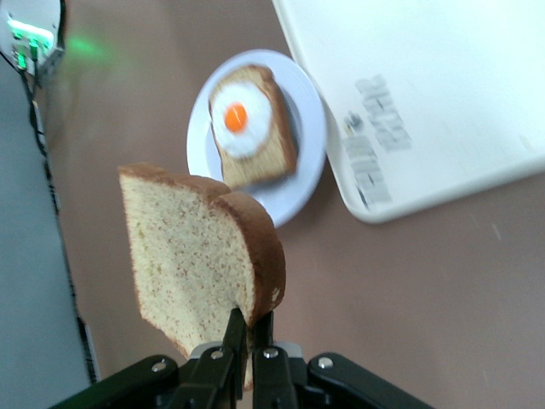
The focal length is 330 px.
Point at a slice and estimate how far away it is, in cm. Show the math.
Position in the image: (247, 106)
Edges: (237, 68), (263, 181)
Apparent span = sqrt((263 - 237)^2 + (181 - 68)^2) = 116 px
Actual span ≈ 14.1 cm
Depth = focal length * actual span / apparent span = 330 * 14.1 / 116 = 40.1 cm
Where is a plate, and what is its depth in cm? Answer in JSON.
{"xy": [283, 196], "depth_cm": 39.3}
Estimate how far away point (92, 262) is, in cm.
71.9
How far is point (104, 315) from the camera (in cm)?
69.3
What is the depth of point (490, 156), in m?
0.292
